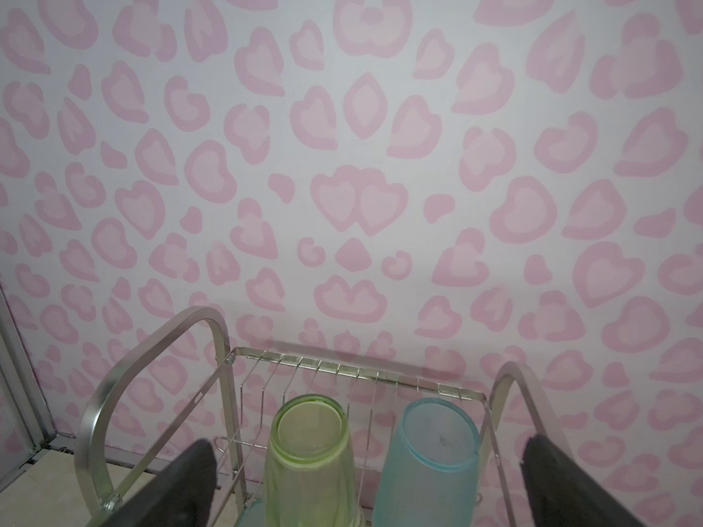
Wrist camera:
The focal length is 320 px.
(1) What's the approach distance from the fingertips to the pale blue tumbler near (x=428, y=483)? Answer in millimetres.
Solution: 72 millimetres.
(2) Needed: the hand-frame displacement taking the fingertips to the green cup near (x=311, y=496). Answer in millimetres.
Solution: Left 41 millimetres / down 164 millimetres / forward 85 millimetres.
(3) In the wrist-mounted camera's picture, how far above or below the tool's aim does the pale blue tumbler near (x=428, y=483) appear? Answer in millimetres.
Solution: Down 129 millimetres.
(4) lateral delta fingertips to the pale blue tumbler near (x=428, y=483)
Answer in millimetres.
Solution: Right 43 millimetres.
